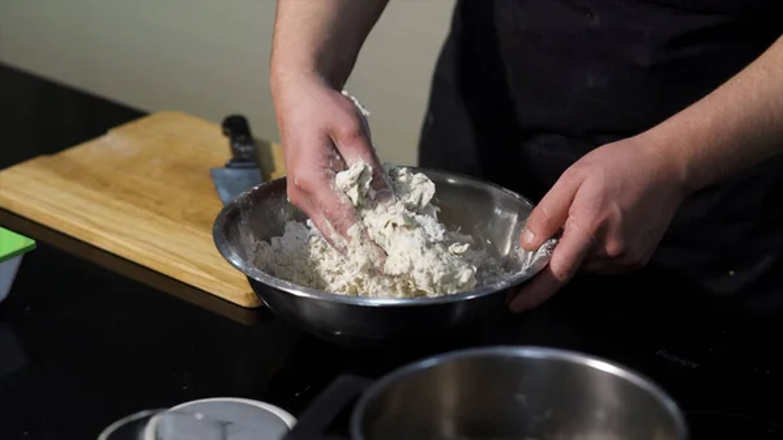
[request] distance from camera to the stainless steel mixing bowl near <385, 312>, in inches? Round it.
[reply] 46 in
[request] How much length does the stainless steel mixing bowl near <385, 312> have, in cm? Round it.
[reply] 25 cm
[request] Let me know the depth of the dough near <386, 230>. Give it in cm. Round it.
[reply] 124 cm
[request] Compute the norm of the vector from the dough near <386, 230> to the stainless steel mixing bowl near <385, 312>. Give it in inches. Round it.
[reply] 4 in
